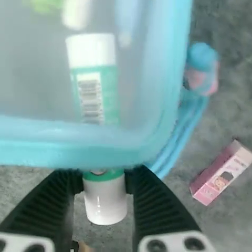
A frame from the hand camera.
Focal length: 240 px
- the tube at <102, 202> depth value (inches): 4
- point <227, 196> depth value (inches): 9
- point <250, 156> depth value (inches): 8
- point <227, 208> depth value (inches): 9
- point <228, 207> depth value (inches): 9
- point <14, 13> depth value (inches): 6
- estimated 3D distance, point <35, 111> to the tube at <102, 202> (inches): 4
